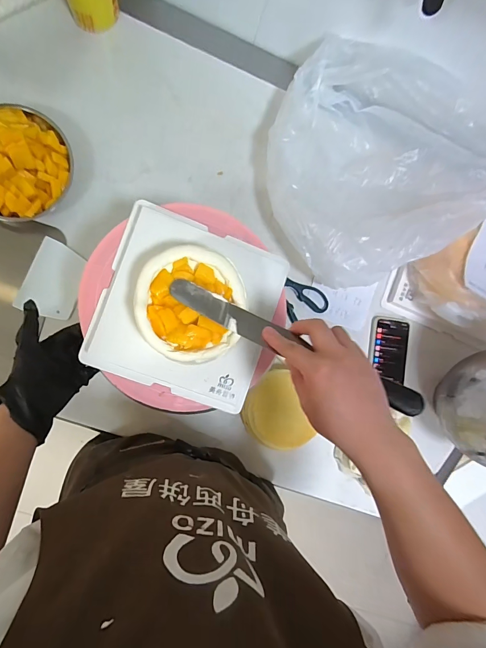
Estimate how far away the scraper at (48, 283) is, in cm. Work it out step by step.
Endpoints: (71, 249), (39, 315)
Physical size: about 12.8 cm
Size in the image = sqrt((71 - 39)^2 + (315 - 249)^2) = 73 px
Focal length: about 340 px
Distance from the camera = focal length * physical size / size in the image = 340 * 12.8 / 73 = 59.6 cm
